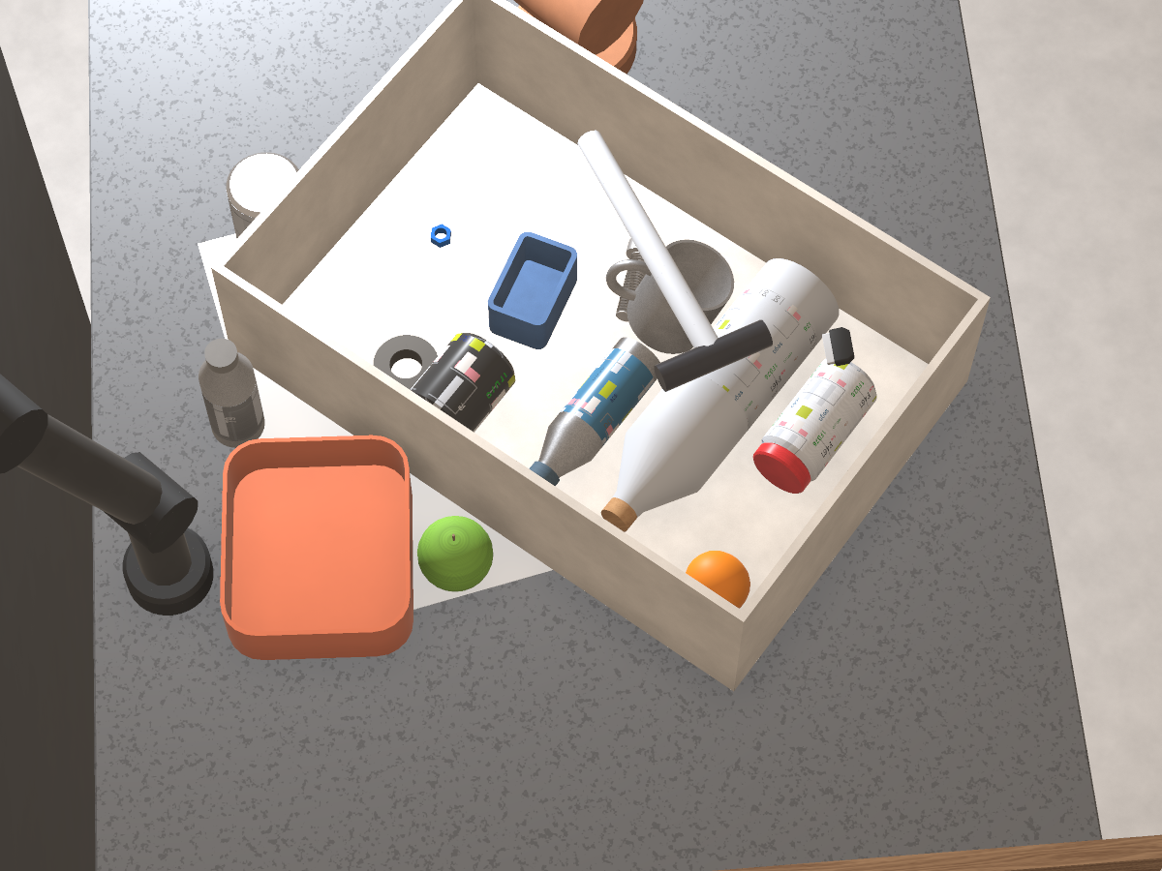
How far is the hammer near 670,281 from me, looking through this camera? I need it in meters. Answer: 2.65 m.
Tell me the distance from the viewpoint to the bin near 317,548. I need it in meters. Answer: 2.67 m.
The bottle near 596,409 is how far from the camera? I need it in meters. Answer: 2.68 m.
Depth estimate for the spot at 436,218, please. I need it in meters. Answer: 2.83 m.
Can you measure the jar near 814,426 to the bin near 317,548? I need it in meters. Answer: 0.48 m.
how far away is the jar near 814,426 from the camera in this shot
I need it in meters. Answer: 2.66 m.
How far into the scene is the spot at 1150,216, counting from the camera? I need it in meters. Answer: 3.94 m.
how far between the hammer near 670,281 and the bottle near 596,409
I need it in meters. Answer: 0.14 m.
